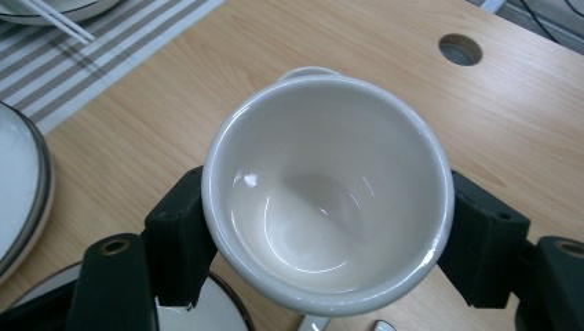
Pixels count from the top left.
- the white cup near (328, 189) grip opening: 5.5 centimetres
